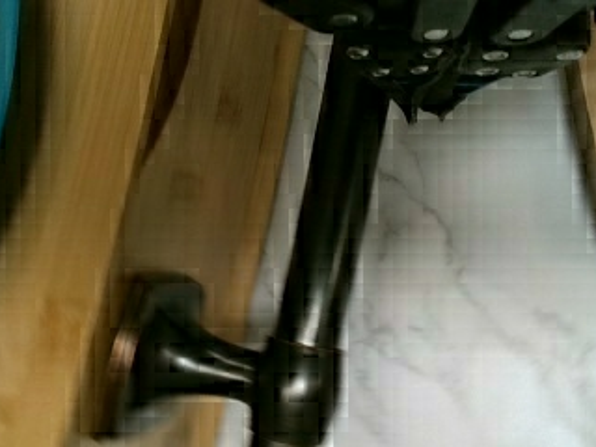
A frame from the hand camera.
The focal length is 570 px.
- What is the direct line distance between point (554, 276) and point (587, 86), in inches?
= 3.0
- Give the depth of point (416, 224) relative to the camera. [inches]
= 9.7
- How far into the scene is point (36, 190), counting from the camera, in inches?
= 5.5
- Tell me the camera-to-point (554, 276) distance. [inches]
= 9.2
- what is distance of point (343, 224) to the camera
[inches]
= 5.7
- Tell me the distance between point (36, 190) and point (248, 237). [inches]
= 4.4
